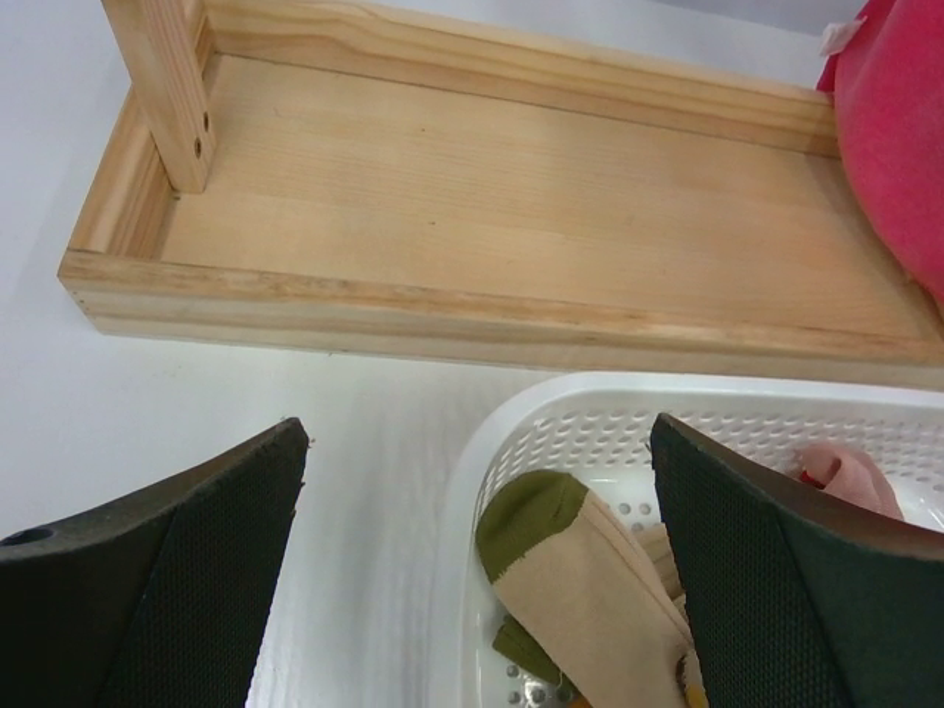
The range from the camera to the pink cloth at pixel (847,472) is 27.7 cm.
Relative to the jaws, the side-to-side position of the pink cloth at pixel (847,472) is 18.0 cm right.
